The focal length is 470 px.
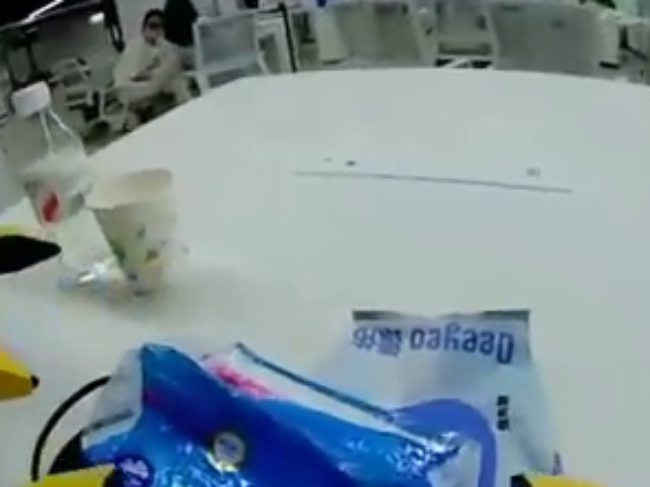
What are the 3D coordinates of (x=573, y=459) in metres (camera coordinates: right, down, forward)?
(0.120, 0.100, 0.181)

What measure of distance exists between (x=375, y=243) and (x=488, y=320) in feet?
0.476

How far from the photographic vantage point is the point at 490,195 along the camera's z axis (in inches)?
16.26

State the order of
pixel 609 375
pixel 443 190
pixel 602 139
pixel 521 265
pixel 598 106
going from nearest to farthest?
pixel 609 375 < pixel 521 265 < pixel 443 190 < pixel 602 139 < pixel 598 106

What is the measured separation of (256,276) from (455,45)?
299.7 centimetres

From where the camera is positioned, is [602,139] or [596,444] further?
[602,139]

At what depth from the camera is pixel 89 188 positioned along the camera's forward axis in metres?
0.359

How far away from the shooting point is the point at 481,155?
497 millimetres

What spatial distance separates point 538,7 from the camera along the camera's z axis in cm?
144.7

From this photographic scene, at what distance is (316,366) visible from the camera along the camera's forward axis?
0.850 ft

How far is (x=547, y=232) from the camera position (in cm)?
34.9

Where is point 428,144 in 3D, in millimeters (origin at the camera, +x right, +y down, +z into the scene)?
(125, -121, 544)

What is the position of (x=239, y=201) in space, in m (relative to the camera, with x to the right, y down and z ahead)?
(-0.088, -0.044, 0.471)

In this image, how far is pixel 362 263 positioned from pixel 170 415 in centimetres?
20.1

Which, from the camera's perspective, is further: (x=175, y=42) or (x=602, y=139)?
(x=175, y=42)

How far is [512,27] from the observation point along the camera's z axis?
1.560 metres

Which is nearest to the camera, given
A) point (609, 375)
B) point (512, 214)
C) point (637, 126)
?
point (609, 375)

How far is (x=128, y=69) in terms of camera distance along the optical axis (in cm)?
308.0

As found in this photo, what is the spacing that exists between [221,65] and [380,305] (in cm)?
292.2

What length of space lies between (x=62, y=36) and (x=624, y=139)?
620.1 centimetres

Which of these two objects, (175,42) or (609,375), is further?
(175,42)

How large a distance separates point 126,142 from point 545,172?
684 millimetres

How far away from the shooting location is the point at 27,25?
447.6 cm
